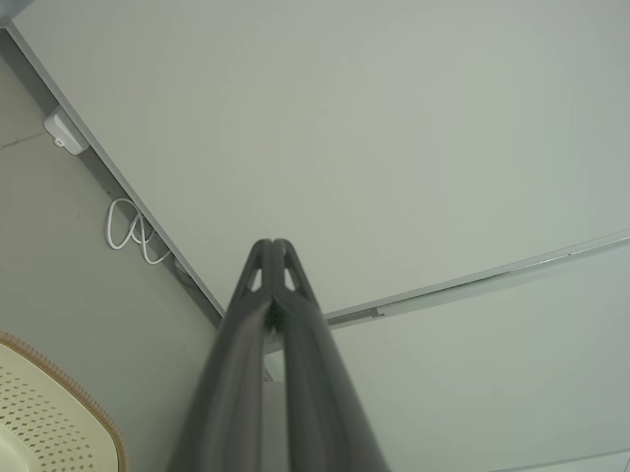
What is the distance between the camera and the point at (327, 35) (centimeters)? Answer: 56.1 cm.
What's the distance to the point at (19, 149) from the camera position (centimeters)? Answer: 53.8 cm.
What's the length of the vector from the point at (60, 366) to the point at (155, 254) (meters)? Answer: 0.367 m.
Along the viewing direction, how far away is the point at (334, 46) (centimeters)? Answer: 57.2 cm.
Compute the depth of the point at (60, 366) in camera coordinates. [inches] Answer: 19.7 in.
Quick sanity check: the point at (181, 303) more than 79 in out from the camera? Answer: No.
